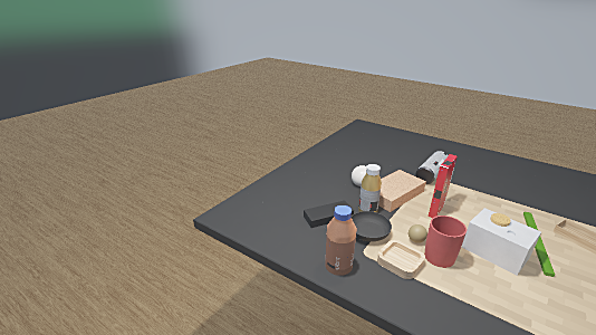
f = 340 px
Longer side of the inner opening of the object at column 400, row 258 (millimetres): 64
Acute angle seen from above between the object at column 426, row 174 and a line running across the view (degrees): 51
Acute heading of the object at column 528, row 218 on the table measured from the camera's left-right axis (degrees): 70
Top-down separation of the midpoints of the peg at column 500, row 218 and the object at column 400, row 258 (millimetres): 210
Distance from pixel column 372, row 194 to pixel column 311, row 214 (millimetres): 145
